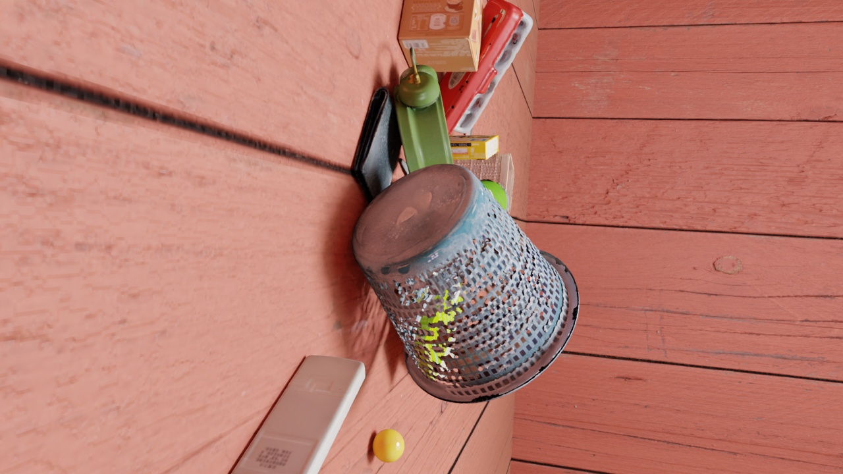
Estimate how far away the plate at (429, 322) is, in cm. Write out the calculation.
Edges: (425, 284), (435, 378)
Real size ≈ 14.3 cm
Size in the image = √((435 - 425)² + (378 - 284)²) = 95 px
Focal length ≈ 600 px
Distance = focal length × real size / size in the image = 600 × 14.3 / 95 = 90.3 cm
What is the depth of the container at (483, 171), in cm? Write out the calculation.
Edges: (454, 161), (509, 211)
Real size ≈ 13.6 cm
Size in the image = √((509 - 454)² + (211 - 161)²) = 74 px
Distance = focal length × real size / size in the image = 600 × 13.6 / 74 = 110.3 cm
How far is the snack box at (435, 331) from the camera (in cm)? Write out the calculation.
Edges: (437, 294), (435, 378)
Real size ≈ 11.8 cm
Size in the image = √((437 - 435)² + (378 - 294)²) = 84 px
Distance = focal length × real size / size in the image = 600 × 11.8 / 84 = 84.3 cm
